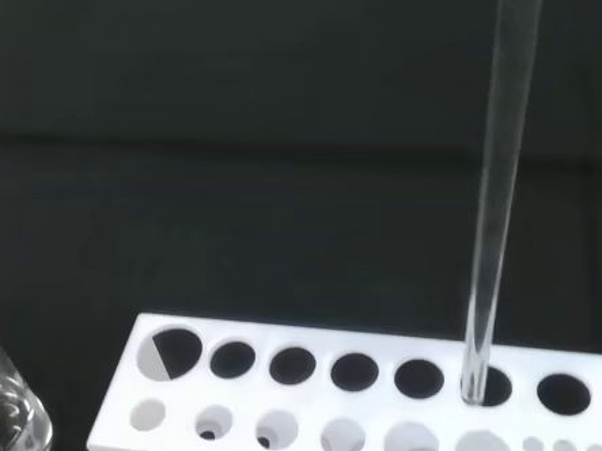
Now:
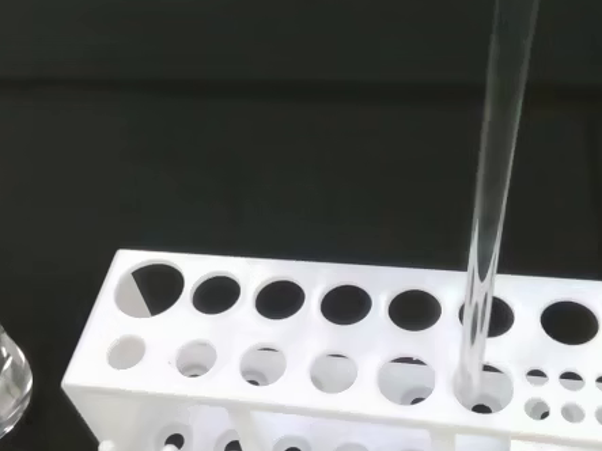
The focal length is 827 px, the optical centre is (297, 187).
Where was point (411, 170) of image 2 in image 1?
[414, 234]
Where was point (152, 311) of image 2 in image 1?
[172, 375]
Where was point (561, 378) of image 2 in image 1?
[555, 448]
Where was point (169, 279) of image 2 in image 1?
[187, 342]
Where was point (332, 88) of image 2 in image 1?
[339, 152]
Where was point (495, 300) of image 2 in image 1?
[493, 371]
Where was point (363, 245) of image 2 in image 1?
[368, 307]
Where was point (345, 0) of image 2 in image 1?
[352, 66]
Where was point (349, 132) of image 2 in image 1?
[356, 195]
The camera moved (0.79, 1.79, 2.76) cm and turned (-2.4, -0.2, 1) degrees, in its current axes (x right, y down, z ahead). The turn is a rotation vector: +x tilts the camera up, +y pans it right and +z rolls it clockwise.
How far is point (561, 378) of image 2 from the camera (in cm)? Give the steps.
Same point in image 1: (555, 448)
Lens distortion: small
Corrected for the turn = (555, 448) rotated by (2.4, 0.2, -1) degrees = (559, 406)
Parallax in y = 406 − 378 = 28 px
Pixels from centre = 406 − 187 = 219 px
Depth = (focal length × move down − pixels from centre × move ahead) ÷ parallax = (827 × 1.79 − 219 × 2.76) ÷ 28 = (1480.33 − 604.44) ÷ 28 = 875.89 ÷ 28 = 31.3 cm
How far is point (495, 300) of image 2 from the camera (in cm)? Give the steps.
Same point in image 1: (493, 371)
Lens distortion: small
Corrected for the turn = (493, 371) rotated by (2.4, 0.2, -1) degrees = (497, 332)
Parallax in y = 332 − 300 = 32 px
Pixels from centre = 332 − 187 = 145 px
Depth = (focal length × move down − pixels from centre × move ahead) ÷ parallax = (827 × 1.79 − 145 × 2.76) ÷ 32 = (1480.33 − 400.2) ÷ 32 = 1080.13 ÷ 32 = 33.8 cm
